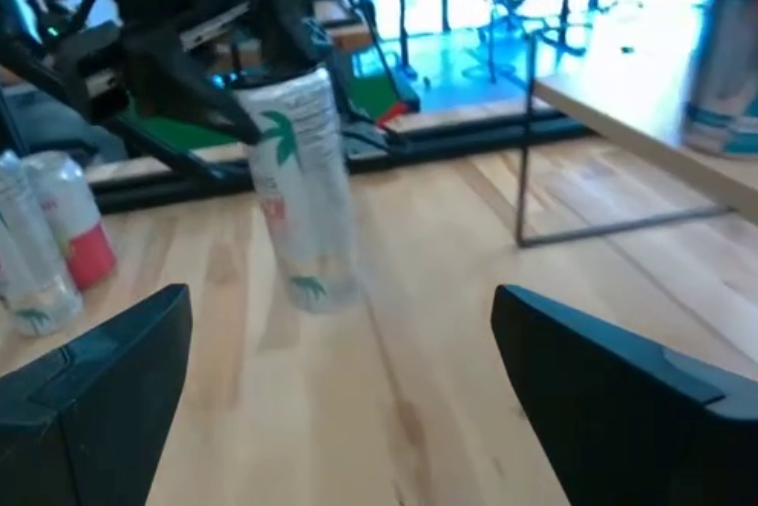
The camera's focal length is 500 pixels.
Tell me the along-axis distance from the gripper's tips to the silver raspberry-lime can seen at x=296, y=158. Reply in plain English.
The forward offset of the silver raspberry-lime can seen at x=296, y=158 from the gripper's fingertips along the gripper's axis is 0.193 m.

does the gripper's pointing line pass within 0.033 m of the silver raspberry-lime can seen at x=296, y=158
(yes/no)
Yes.

